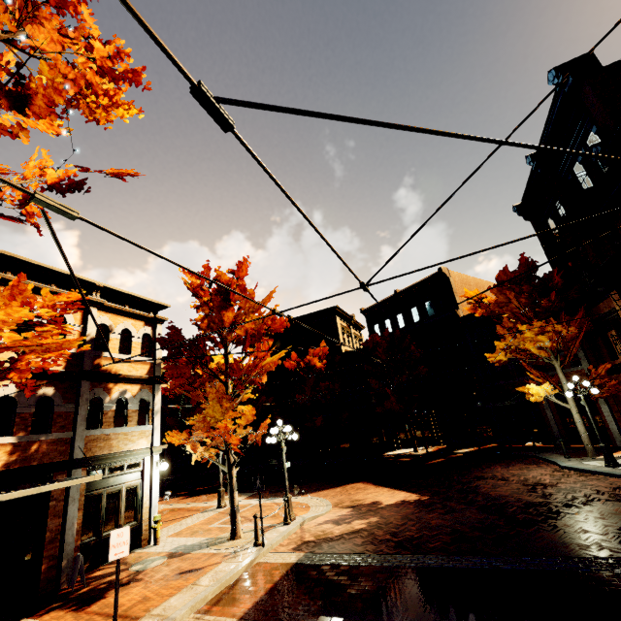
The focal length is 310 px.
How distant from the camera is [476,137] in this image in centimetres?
198

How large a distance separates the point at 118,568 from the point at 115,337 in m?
8.83

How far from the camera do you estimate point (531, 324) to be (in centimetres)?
1716

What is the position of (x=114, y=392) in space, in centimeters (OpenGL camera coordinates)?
(-753, -316, -1196)

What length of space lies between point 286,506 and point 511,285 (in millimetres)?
15735

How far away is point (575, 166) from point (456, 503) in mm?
16062

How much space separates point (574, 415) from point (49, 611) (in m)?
21.1

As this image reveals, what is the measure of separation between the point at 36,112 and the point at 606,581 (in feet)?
46.7

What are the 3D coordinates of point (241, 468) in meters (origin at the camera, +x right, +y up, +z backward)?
(-7.28, -16.55, -32.59)

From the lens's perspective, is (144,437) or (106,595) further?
(144,437)

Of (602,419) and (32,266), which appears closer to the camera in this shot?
(32,266)

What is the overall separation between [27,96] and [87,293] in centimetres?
759

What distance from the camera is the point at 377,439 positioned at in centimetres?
3014

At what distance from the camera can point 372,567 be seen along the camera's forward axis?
7.67 meters

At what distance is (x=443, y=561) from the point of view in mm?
7430

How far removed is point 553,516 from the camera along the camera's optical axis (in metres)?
9.02

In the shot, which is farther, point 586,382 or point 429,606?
point 586,382

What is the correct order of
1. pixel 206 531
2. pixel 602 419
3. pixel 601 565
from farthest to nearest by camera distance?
pixel 602 419
pixel 206 531
pixel 601 565

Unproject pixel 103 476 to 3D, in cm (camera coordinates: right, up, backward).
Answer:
(-729, -586, -1093)

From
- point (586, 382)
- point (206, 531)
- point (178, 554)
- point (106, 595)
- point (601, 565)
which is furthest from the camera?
point (586, 382)

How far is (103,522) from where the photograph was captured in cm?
1059

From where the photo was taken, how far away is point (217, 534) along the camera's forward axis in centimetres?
1174

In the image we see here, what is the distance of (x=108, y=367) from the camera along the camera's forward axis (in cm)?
1198
